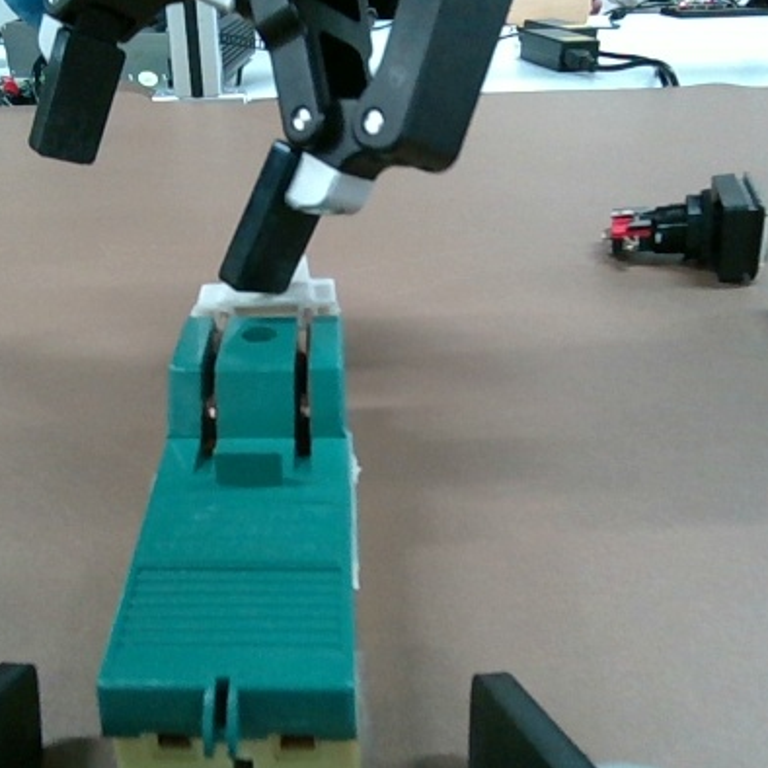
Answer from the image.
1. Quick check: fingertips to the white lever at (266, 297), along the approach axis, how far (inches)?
about 1.9 inches
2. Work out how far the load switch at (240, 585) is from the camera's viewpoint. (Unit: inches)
about 5.4 inches
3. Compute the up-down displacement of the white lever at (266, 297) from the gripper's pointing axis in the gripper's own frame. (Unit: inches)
up: 3.6 inches
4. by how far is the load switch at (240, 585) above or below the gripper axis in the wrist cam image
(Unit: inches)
up: 1.3 inches
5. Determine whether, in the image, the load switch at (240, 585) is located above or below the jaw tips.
above
